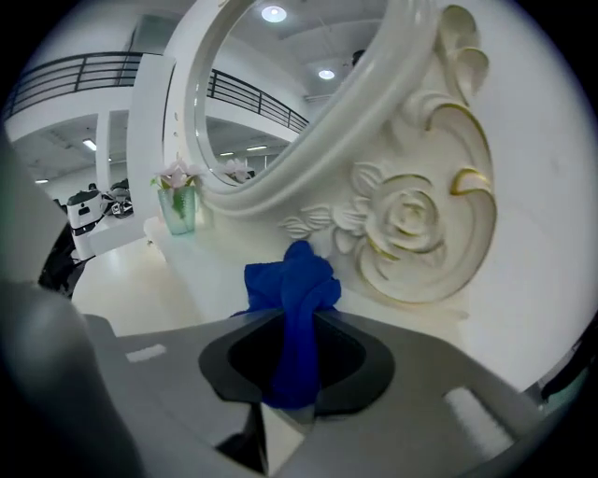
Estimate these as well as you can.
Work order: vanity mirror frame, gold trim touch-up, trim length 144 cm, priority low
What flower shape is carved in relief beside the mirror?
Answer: A rose
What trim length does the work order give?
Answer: 144 cm
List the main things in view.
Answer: Gripper, cloth, framed mirror, vase of flowers, white tabletop, railing
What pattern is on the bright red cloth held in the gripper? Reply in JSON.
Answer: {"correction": "The cloth in the gripper is blue, not red", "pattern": "none, it looks plain"}
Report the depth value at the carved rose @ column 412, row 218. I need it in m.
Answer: 0.088
